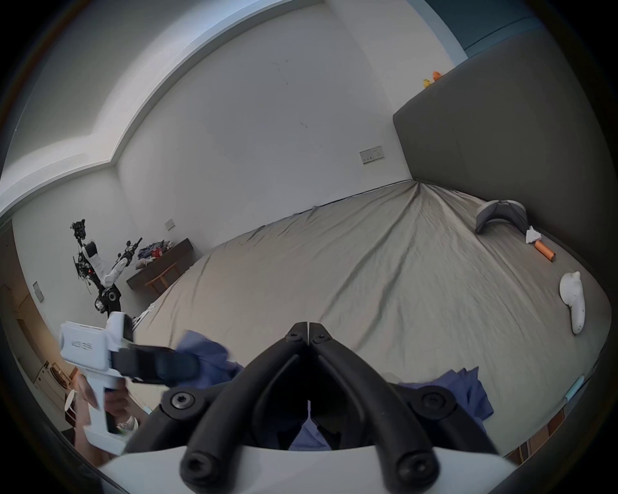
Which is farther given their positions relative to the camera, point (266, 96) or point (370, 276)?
point (266, 96)

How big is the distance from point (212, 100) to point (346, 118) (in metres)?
1.165

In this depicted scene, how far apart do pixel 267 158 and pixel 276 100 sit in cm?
48.1

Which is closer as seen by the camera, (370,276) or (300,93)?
(370,276)

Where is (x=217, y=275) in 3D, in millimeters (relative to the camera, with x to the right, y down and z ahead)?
(-500, 153, 912)

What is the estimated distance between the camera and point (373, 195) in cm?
110.1

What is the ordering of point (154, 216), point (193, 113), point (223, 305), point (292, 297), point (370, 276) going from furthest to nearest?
point (154, 216), point (193, 113), point (223, 305), point (292, 297), point (370, 276)

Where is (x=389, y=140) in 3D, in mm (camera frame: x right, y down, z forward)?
(592, -791, 1118)

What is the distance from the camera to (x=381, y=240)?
0.566m

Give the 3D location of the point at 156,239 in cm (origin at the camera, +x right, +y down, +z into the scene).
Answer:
(-198.8, -10.4, 183.9)

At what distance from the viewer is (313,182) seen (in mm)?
1356

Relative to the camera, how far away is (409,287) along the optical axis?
1.127ft

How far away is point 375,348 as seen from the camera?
0.261 metres

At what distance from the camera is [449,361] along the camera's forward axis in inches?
6.95

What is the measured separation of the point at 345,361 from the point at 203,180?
1.832m

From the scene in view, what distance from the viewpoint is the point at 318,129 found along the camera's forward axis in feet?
3.830

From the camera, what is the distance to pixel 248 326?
44.2cm

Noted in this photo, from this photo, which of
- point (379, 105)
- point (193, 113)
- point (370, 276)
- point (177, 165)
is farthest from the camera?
point (177, 165)

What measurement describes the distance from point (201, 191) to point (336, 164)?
49.56 inches

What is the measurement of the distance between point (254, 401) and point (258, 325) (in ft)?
1.416

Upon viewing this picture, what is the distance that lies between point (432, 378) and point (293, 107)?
5.147 ft

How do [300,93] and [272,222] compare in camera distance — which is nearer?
[300,93]

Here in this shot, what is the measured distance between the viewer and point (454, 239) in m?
0.396
